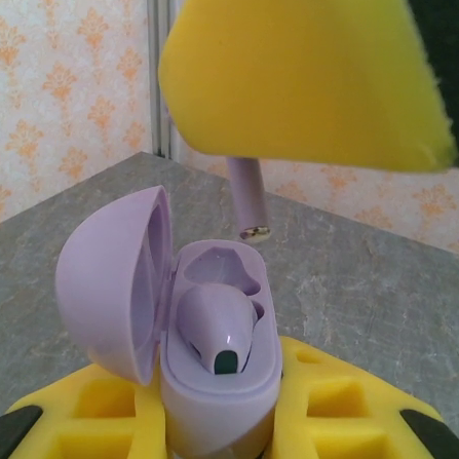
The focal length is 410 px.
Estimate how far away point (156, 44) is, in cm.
68.2
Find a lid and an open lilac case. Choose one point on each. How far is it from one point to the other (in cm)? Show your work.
Lid: at (111, 284), depth ≈ 5.8 cm
Open lilac case: at (221, 382), depth ≈ 5.9 cm
Offset in the image plane ≈ 2.1 cm
Depth offset = 5.9 - 5.8 = 0.1 cm
Straight-line distance = sqrt(offset in the image plane^2 + depth offset^2) = sqrt(2.1^2 + 0.1^2) = 2.1 cm
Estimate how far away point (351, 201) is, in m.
0.653
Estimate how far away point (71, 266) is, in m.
0.062
